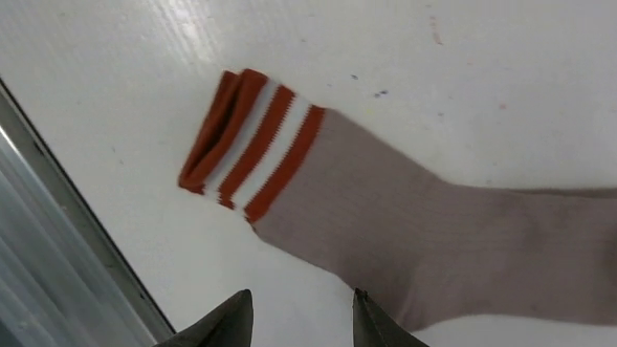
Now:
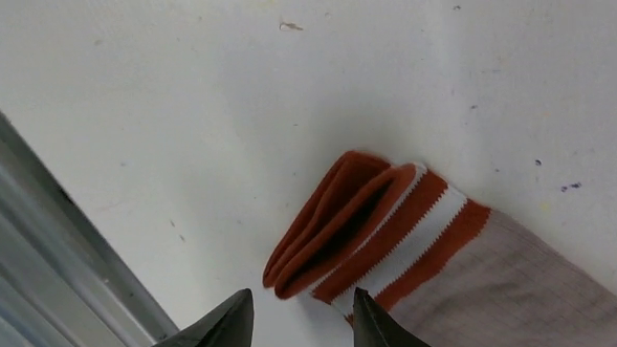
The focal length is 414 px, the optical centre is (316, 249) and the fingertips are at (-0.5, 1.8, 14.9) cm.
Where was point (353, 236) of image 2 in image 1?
[237, 141]
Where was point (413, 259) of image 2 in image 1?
[281, 156]
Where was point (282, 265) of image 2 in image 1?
[189, 167]
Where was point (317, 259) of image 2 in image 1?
[216, 164]
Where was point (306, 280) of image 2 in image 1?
[208, 178]
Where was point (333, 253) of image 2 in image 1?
[225, 155]
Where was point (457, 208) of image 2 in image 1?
[304, 112]
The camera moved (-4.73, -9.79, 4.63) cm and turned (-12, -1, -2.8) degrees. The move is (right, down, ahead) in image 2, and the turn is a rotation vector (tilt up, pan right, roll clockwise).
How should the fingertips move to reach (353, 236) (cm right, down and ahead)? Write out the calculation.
Match in image 1: (237, 141)
Lens distortion: small
Without the rotation = (237, 141) rotated by (12, 1, 2.8) degrees = (246, 38)
Shift in y = 38 - 236 = -198 px
Pixels from centre = 38 - 249 = -211 px
Depth = (focal length · move down - pixels from centre · move ahead) / shift = (414 · (-9.79) - (-211) · 4.63) / (-198) = (-4053.06 - (-976.93)) / (-198) = -3076.13 / (-198) = 15.5 cm
Right of the camera = (x - centre x) · depth / focal length = (353 - 316) · 15.5 / 414 = 1.4 cm
Down from the camera = (y - centre y) · depth / focal length = (236 - 249) · 15.5 / 414 = -0.5 cm
From the fingertips = (right, down, depth) - fingertips = (1.4, -0.5, 15.5) - (-0.5, 1.8, 14.9) = (1.9, -2.3, 0.6) cm
If I closed now, would that point be between the fingertips? no
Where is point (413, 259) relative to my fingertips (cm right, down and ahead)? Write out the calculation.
Match in image 1: (281, 156)
Lens distortion: small
Without the rotation = (281, 156) rotated by (12, 1, 2.8) degrees = (293, 58)
Shift in y = 58 - 259 = -201 px
Pixels from centre = 58 - 249 = -191 px
Depth = (focal length · move down - pixels from centre · move ahead) / shift = (414 · (-9.79) - (-191) · 4.63) / (-201) = (-4053.06 - (-884.33)) / (-201) = -3168.73 / (-201) = 15.8 cm
Right of the camera = (x - centre x) · depth / focal length = (413 - 316) · 15.8 / 414 = 3.7 cm
Down from the camera = (y - centre y) · depth / focal length = (259 - 249) · 15.8 / 414 = 0.4 cm
From the fingertips = (right, down, depth) - fingertips = (3.7, 0.4, 15.8) - (-0.5, 1.8, 14.9) = (4.2, -1.4, 0.9) cm
If I closed now, would that point be between the fingertips? no
